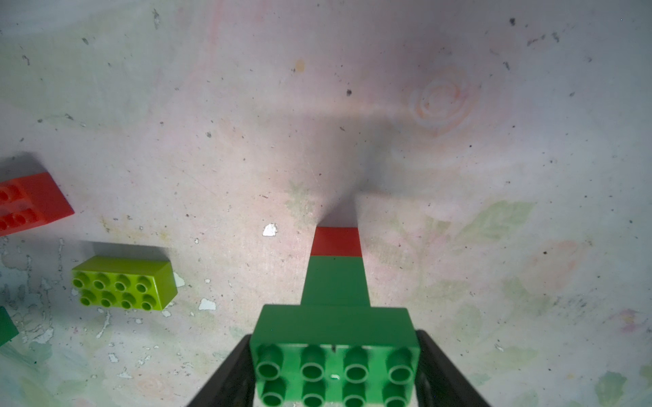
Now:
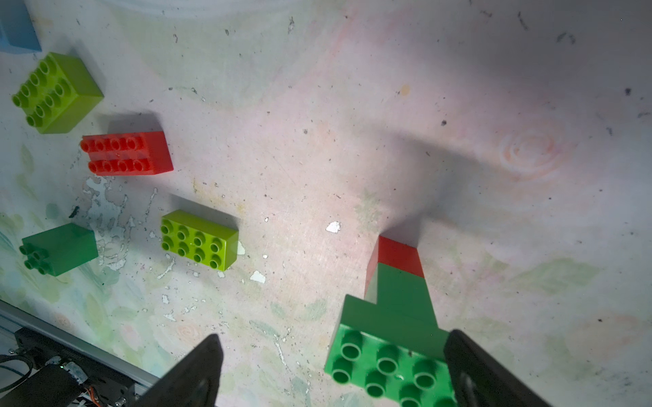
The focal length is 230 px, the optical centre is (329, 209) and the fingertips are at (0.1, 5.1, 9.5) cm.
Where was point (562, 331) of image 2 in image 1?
[515, 272]
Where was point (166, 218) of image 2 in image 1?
[78, 270]
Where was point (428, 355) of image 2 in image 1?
[353, 343]
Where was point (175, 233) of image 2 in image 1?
[92, 284]
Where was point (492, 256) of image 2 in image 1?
[433, 218]
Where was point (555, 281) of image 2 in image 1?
[497, 226]
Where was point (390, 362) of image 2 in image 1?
[313, 366]
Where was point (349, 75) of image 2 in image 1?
[237, 61]
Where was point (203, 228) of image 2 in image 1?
[124, 269]
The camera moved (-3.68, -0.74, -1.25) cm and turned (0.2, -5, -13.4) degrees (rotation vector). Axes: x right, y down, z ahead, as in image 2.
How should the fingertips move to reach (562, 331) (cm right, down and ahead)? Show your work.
Same point in image 1: (515, 272)
Lens distortion: small
Without the rotation = (515, 272) rotated by (-0.2, 5, 13.4) degrees = (529, 325)
Parallax in x = 529 - 562 = -33 px
Pixels from centre = 529 - 329 = 200 px
Depth = (focal length × move right - pixels from centre × move ahead) / parallax = (230 × (-3.68) - 200 × (-1.25)) / (-33) = (-846.4 - (-250)) / (-33) = -596.4 / (-33) = 18.1 cm
Right of the camera ≈ 18.5 cm
Down from the camera ≈ 9.0 cm
From the fingertips = (right, down, depth) - fingertips = (18.5, 9.0, 18.1) - (0.1, 5.1, 9.5) = (18.4, 3.9, 8.6) cm
Would closing now pinch that exact spot? no
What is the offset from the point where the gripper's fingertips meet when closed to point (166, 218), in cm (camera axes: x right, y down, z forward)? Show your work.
Same point in image 1: (78, 270)
Lens distortion: small
Without the rotation = (78, 270) rotated by (-0.2, 5, 13.4) degrees = (112, 213)
Parallax in x = 112 - 166 = -54 px
Pixels from centre = 112 - 329 = -217 px
Depth = (focal length × move right - pixels from centre × move ahead) / parallax = (230 × (-3.68) - (-217) × (-1.25)) / (-54) = (-846.4 - 271.25) / (-54) = -1117.65 / (-54) = 20.7 cm
Right of the camera = (x - centre x) × depth / focal length = (166 - 329) × 20.7 / 230 = -14.7 cm
Down from the camera = (y - centre y) × depth / focal length = (218 - 209) × 20.7 / 230 = 0.8 cm
From the fingertips = (right, down, depth) - fingertips = (-14.7, 0.8, 20.7) - (0.1, 5.1, 9.5) = (-14.8, -4.3, 11.2) cm
Would closing now pinch that exact spot? no
